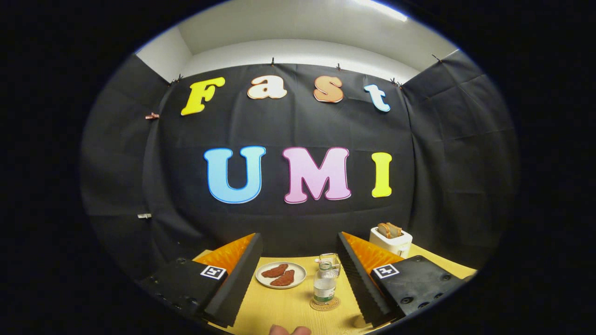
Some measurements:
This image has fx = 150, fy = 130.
1. Which is nearer to us in this shot, the spot at pixel (359,145) or the white plate located at (281,275)?
the white plate located at (281,275)
2. Camera distance of the spot at pixel (351,83)? [cm]
84.5 centimeters
3. How far is the white toaster located at (391,243) from where the picture was taken? [cm]
43.7 centimeters
4. Estimate the true distance between the white plate located at (281,275) and the white toaster located at (391,243). [cm]
45.3 centimeters
5. Along the viewing direction, how far away is the spot at pixel (178,194)? [cm]
60.3 centimeters
